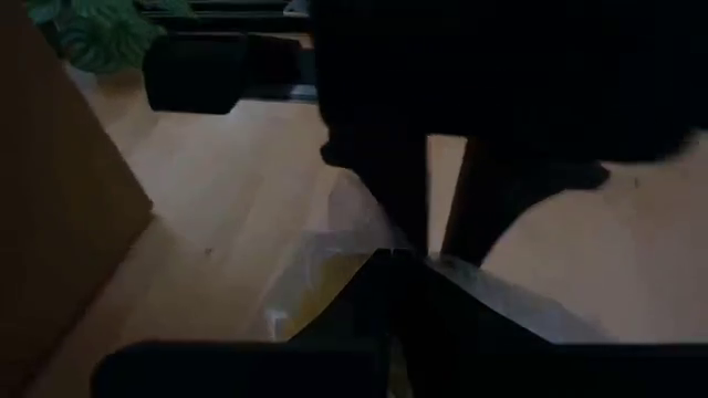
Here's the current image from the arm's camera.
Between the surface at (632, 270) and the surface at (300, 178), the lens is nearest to the surface at (632, 270).
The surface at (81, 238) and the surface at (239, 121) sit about 0.165 metres from each other.
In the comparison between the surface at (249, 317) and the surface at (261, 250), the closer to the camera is the surface at (249, 317).
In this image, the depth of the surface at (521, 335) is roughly 0.058 metres.
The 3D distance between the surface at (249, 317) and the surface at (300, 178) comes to 0.110 metres.
